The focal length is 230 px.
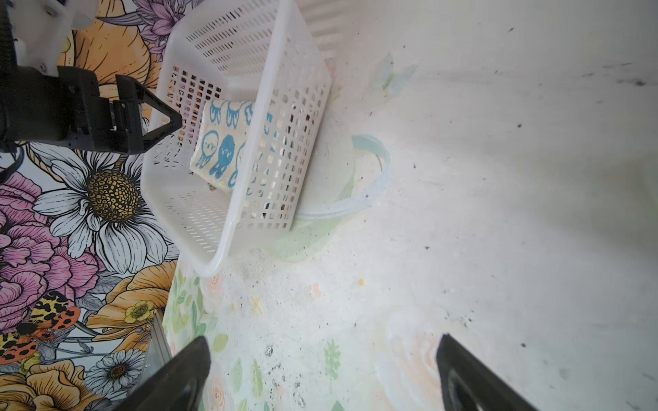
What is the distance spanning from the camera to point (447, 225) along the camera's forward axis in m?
0.180

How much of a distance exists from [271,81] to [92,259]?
1.855 ft

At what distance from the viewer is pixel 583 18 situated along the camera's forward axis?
14.3 cm

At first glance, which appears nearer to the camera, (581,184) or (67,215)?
(581,184)

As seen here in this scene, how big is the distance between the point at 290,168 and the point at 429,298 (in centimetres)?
17.3

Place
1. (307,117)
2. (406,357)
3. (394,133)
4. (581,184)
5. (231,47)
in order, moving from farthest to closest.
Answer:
(231,47), (307,117), (394,133), (406,357), (581,184)

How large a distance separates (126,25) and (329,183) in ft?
1.524

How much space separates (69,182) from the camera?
16.51 inches

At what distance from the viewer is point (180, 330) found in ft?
1.623

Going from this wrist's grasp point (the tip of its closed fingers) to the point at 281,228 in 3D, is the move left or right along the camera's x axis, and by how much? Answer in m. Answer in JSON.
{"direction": "left", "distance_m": 0.047}

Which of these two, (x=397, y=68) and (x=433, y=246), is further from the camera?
(x=397, y=68)

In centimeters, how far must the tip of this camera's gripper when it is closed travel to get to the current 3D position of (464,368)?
5.1

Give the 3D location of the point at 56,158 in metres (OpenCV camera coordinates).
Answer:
(-0.461, -0.097, 0.399)

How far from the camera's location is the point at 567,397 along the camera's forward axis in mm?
131

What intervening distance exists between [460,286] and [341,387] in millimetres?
147

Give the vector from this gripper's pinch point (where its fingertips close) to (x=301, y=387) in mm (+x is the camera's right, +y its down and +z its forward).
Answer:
(-23, 129, 165)

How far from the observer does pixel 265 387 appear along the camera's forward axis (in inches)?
11.75

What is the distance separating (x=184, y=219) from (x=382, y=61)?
0.296 m

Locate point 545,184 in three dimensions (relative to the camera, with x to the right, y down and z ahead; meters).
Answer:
(0.141, -0.020, 0.146)

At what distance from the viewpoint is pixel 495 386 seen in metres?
0.066

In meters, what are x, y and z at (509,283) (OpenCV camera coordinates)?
(0.123, 0.040, 0.152)

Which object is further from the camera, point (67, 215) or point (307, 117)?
point (67, 215)

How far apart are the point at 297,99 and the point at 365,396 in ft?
0.869

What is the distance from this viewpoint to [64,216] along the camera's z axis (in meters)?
0.430

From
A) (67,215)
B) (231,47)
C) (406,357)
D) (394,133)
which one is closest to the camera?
(406,357)

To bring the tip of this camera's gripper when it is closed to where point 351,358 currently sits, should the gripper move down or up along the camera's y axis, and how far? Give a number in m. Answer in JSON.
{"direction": "down", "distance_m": 0.076}

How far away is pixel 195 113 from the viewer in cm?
42.8
